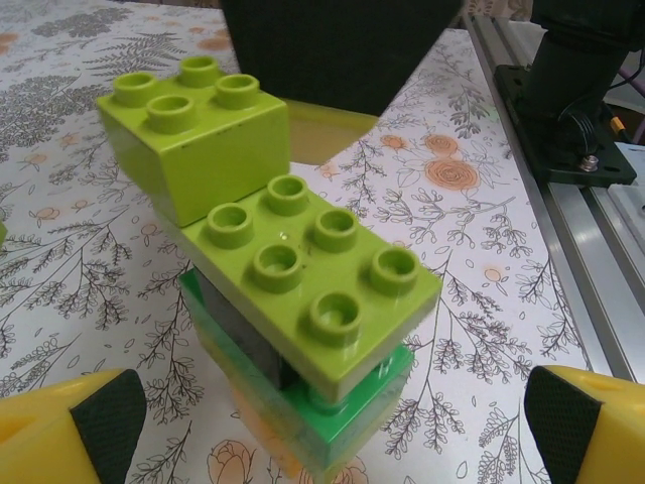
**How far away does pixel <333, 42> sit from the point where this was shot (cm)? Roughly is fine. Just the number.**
9

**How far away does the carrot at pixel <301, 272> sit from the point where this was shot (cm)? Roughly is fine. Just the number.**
7

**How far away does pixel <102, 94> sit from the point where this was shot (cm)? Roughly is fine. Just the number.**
36

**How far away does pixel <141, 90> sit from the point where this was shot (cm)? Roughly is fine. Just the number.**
8

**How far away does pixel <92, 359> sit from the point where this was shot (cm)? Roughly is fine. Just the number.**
18

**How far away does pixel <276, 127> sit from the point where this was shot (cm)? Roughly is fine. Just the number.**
9

